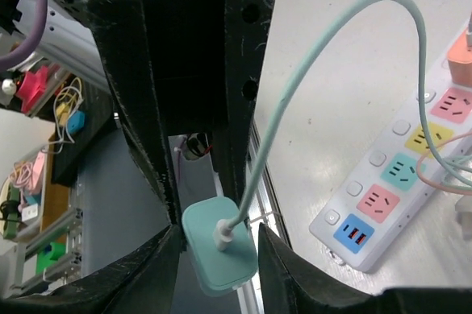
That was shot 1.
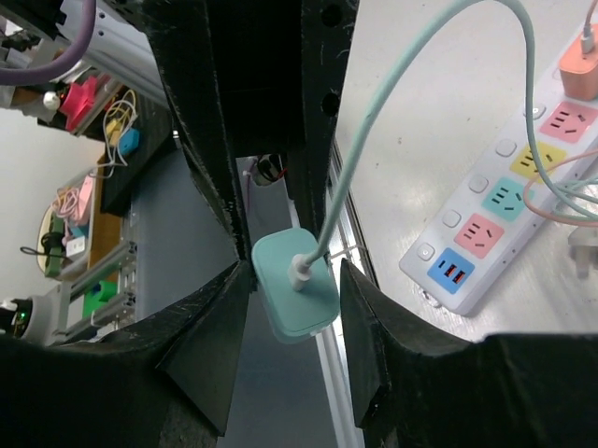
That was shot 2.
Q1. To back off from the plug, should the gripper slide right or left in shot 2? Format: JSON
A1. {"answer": "left"}

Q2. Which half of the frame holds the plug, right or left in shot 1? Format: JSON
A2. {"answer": "right"}

